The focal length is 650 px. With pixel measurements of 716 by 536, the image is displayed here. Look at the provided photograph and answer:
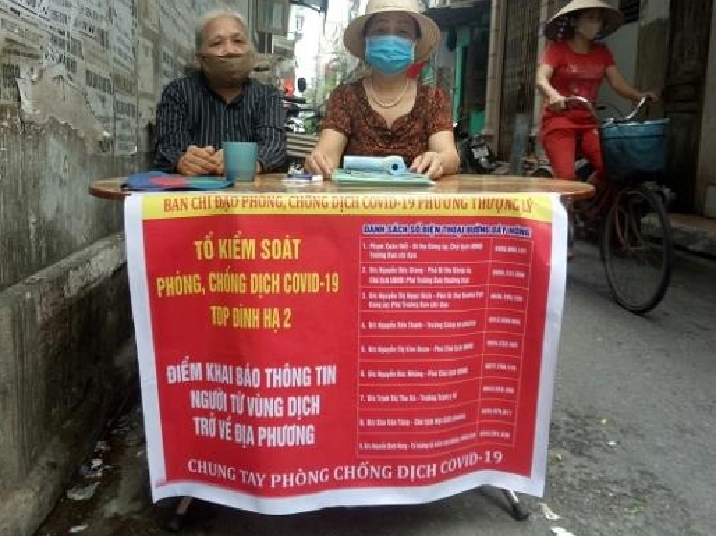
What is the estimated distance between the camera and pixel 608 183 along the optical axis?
4164 millimetres

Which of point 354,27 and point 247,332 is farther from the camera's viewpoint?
point 354,27

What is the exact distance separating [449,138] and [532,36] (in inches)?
346

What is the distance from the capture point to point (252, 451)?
161 centimetres

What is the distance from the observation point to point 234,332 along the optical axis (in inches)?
61.8

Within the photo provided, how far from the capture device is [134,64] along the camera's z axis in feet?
9.48

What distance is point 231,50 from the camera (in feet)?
8.65

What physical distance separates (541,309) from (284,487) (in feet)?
2.56

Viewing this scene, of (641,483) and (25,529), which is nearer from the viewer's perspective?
(25,529)

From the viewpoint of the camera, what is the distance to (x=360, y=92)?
8.45 ft

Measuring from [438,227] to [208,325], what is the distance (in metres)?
0.61

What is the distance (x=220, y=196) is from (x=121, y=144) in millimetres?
1469

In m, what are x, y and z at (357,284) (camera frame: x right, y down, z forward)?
(0.00, 0.04, 1.60)

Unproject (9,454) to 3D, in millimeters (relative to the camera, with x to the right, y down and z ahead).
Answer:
(-892, 476, 1672)

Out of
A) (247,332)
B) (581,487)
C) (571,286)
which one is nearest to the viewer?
(247,332)

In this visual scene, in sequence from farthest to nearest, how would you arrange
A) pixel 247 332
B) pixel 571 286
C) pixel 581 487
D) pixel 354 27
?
1. pixel 571 286
2. pixel 354 27
3. pixel 581 487
4. pixel 247 332

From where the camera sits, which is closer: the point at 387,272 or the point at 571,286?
the point at 387,272

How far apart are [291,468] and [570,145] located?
3.15m

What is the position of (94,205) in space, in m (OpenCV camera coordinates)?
(-1.00, -0.24, 2.45)

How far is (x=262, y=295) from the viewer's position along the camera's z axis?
5.09ft

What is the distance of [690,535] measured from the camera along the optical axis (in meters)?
1.81

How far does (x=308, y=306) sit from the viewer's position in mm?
1580

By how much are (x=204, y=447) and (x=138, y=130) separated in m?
1.89
